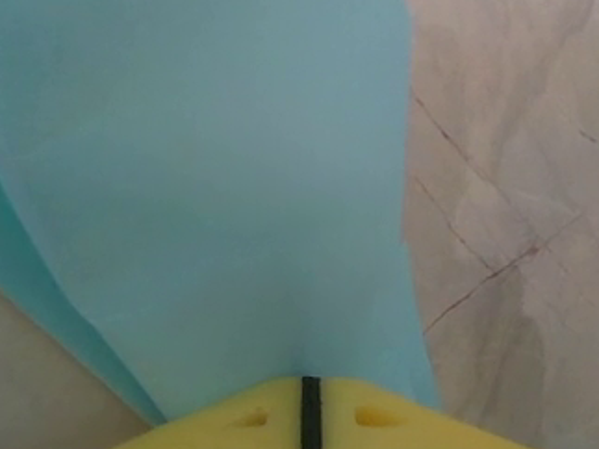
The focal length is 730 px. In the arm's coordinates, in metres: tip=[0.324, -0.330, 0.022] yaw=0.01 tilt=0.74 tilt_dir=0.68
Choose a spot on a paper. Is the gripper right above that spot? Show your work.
Paper: pixel (149, 28)
Spot straight below the gripper: (293, 407)
Error right in the image ≈ -0.020 m
Error up in the image ≈ 0.048 m
Image right, in the arm's axes = (cos(yaw), sin(yaw)) = (cos(0.01), sin(0.01)) = (1.000, 0.010)
Image up, in the arm's axes = (-sin(yaw), cos(yaw)) = (-0.010, 1.000)
Move = error right × image right + error up × image up = -0.020 × (1.000, 0.010) + 0.048 × (-0.010, 1.000) = (-0.020, 0.048) m
Goal = tip + move = (0.324, -0.330) + (-0.020, 0.048) = (0.304, -0.282) m
Distance to move = √((-0.020)² + 0.048²) = 0.052 m
Lined up (within 0.02 m)? 0.052 ≥ 0.02, so no
